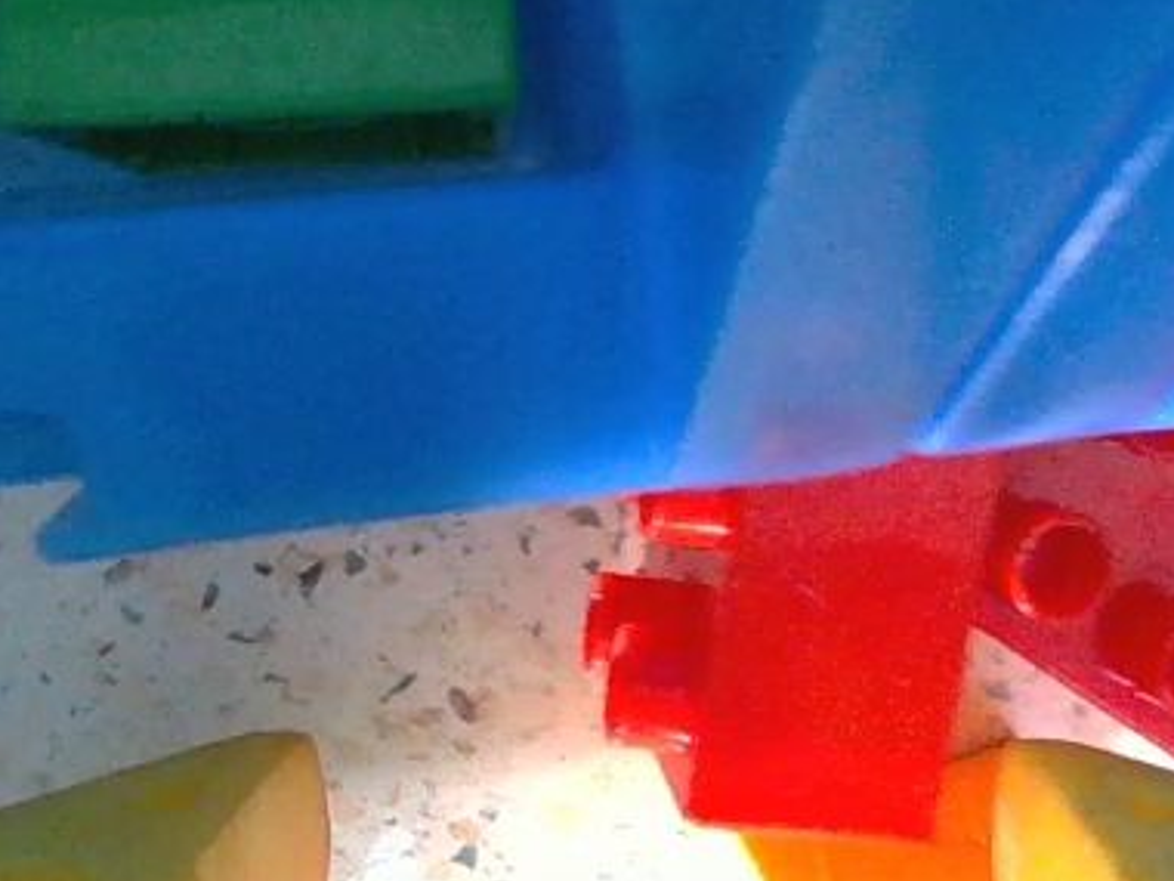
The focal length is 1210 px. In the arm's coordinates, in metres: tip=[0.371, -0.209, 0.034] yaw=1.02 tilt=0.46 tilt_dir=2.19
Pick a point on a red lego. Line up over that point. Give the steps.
Red lego: at (795, 687)
Where the gripper would land: (655, 805)
Offset right in the image ≈ 0.008 m
Offset up in the image ≈ 0.011 m
Image right, in the arm's axes = (cos(yaw), sin(yaw)) = (cos(1.02), sin(1.02)) = (0.523, 0.852)
Image up, in the arm's axes = (-sin(yaw), cos(yaw)) = (-0.852, 0.523)
Move = offset right · image right + offset up · image up = 0.008 · (0.523, 0.852) + 0.011 · (-0.852, 0.523) = (-0.005, 0.013) m
New position = tip + move = (0.371, -0.209) + (-0.005, 0.013) = (0.366, -0.196) m
Length of the move = √((-0.005)² + 0.013²) = 0.014 m
Lined up to begin with (within 0.02 m)? 0.014 < 0.02, so yes
